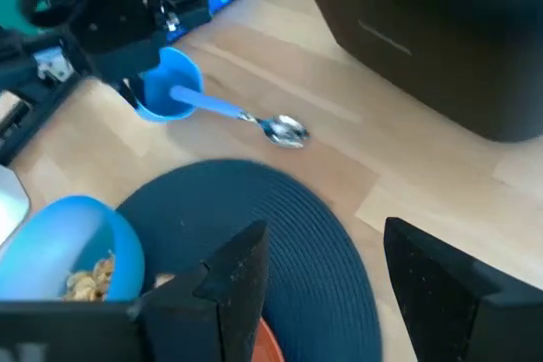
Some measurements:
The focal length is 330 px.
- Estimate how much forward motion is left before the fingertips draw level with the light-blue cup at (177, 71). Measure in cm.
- Roughly 29.1 centimetres.
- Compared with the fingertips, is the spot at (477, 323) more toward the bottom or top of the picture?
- Bottom.
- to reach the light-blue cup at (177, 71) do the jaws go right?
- No.
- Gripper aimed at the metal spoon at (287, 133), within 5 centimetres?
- Yes.
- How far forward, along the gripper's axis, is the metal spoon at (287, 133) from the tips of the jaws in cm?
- Roughly 25.5 centimetres.
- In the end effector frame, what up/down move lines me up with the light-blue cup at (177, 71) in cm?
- Up by 4.1 centimetres.
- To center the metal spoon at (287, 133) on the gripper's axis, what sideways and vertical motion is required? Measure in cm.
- Left by 1.8 centimetres and down by 2.3 centimetres.
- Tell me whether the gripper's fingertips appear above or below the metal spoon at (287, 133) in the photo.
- Below.
